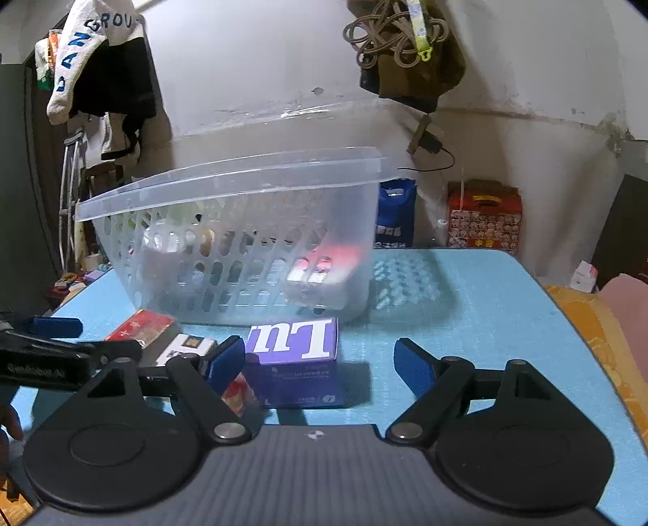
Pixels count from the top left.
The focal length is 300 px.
**What's the range from the camera to the surface at (299,145) in cm? No need to be exact. Tell me briefly.**
That's 96 centimeters.

**Taking 25 centimeters as the threshold, is the surface at (405,51) beyond it from the camera? Yes or no?**
Yes.

**For my depth test, please say which of the surface at (126,93) and the surface at (485,284) is the farther object. Tell me briefly.**
the surface at (126,93)

**Depth of the surface at (380,395) from the viewer in cm? No need to be exact. Tell me briefly.**
Roughly 17 centimeters from the viewpoint.

**How far off is the surface at (67,348) from whoever took this picture in cm? No need to be exact. Tell me briefly.**
Its depth is about 12 centimeters.

